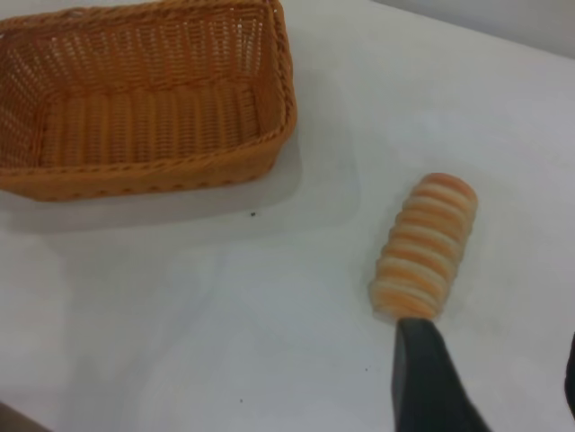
The camera sees the surface at (x=122, y=310) at a depth of 48.7 centimetres.
The actual distance between the surface at (x=331, y=59) and the surface at (x=243, y=369) is close to 37.0 centimetres.
The distance between the lens and the surface at (x=84, y=299) is 49.4 centimetres.
Along the camera's viewing axis, the surface at (x=183, y=238) is 52.2 centimetres out.
Checking the surface at (x=512, y=123) against the surface at (x=243, y=369), the one with less depth is the surface at (x=243, y=369).
Looking through the camera, the surface at (x=331, y=59) is about 63.6 centimetres away.
Along the camera's viewing axis, the surface at (x=358, y=109) is 59.6 centimetres out.
The surface at (x=122, y=310) and the surface at (x=183, y=238) are 8.5 centimetres apart.
